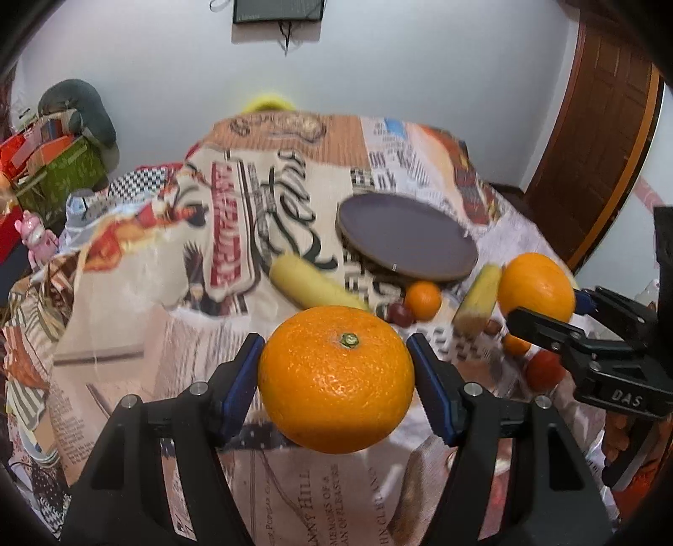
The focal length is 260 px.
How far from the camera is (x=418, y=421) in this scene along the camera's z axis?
17.2cm

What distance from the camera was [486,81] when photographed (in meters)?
1.097

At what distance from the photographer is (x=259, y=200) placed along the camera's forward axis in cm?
34.6

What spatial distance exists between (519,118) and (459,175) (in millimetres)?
1683

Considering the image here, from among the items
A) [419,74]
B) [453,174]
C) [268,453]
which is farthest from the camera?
[419,74]

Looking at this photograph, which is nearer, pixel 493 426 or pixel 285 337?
pixel 493 426

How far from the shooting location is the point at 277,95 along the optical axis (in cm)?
104.6

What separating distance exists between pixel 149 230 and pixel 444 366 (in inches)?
11.92

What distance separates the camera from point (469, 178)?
1.592ft

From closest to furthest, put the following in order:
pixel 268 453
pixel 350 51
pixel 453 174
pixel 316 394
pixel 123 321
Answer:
pixel 316 394
pixel 268 453
pixel 123 321
pixel 453 174
pixel 350 51

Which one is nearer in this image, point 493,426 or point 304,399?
point 493,426

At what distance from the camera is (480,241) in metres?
0.352

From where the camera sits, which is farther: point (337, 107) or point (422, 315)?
point (337, 107)

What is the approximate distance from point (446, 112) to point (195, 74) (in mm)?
1419

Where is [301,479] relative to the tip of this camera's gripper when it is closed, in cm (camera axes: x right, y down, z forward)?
(-2.4, 10.9, 0.4)

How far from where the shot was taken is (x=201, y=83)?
34.42 inches

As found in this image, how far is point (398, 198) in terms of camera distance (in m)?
0.390

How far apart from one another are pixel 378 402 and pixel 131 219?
0.317 m

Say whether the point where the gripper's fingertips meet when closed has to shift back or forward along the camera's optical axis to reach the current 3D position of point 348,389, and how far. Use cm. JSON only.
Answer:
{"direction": "back", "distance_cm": 5.3}

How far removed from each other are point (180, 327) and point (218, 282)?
6.6 centimetres

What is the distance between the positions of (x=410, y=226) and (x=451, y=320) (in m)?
0.159

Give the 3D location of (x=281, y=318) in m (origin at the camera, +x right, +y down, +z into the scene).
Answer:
(-0.052, 0.045, 0.236)

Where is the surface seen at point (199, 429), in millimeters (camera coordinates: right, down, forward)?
(-36, 42, 52)

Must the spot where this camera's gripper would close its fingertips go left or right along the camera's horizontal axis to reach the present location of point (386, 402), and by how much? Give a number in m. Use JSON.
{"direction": "right", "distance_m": 0.017}

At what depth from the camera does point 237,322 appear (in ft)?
0.710

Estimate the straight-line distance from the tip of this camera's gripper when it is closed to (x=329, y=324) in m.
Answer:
0.034

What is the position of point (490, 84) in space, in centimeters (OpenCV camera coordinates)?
(99.3, -120.2, 111.4)
